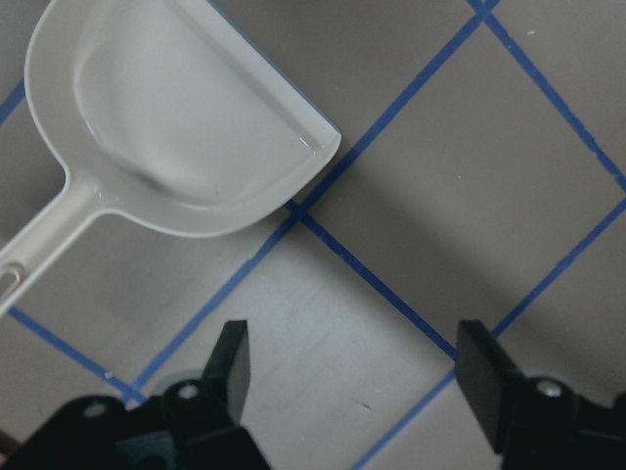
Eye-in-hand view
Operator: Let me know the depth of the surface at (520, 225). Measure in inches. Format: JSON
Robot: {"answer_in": 17.5}
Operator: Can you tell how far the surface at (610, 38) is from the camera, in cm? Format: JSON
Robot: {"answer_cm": 43.1}
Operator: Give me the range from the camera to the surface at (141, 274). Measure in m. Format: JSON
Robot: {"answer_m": 0.406}
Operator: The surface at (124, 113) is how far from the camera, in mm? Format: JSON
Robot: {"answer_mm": 376}
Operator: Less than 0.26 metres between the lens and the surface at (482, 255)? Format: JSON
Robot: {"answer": false}
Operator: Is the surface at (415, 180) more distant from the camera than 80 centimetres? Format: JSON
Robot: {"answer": false}
